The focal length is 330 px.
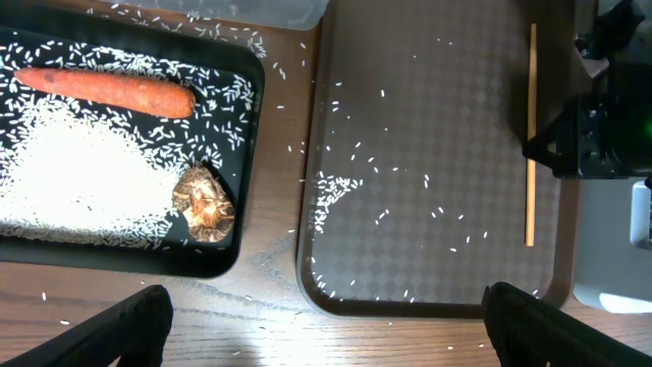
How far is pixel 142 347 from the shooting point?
3.24 inches

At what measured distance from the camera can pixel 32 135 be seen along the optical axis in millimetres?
268

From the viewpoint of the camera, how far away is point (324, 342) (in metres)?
0.32

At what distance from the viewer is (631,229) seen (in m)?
0.32

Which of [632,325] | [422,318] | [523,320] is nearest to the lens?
[523,320]

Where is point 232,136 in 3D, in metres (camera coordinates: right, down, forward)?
(-0.086, -0.043, 0.299)

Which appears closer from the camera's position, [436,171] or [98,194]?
[98,194]

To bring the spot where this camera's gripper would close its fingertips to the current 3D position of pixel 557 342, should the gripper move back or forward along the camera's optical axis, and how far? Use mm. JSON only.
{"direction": "back", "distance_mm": 28}

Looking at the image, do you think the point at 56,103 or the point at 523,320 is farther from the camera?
the point at 56,103

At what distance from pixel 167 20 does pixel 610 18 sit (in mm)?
368

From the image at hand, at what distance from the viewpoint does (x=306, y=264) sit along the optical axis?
0.31 metres

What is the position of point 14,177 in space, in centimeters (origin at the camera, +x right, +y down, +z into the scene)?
(-25.5, -0.5, 26.6)

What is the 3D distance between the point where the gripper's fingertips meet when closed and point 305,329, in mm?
241

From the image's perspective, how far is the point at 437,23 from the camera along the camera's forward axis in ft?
1.11

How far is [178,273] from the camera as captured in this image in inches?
11.04

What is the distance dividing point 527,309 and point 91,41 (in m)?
0.35

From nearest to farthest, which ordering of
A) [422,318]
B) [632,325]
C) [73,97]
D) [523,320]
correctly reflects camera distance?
[523,320]
[73,97]
[422,318]
[632,325]

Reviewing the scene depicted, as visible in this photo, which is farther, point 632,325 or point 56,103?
point 632,325

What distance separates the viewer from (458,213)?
0.34 m

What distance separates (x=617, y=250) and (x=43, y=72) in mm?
541

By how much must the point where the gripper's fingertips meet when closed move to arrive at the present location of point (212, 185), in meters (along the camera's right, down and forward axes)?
(-0.095, -0.033, 0.178)

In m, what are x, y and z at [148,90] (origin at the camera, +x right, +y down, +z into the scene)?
(-0.143, -0.074, 0.260)

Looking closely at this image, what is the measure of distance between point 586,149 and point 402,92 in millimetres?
160

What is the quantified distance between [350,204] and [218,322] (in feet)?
0.53

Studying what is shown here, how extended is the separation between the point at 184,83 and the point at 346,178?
169mm

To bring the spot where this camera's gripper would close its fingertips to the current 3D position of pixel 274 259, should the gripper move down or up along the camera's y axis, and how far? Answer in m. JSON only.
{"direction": "down", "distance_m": 0.036}

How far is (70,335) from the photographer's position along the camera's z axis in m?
0.06
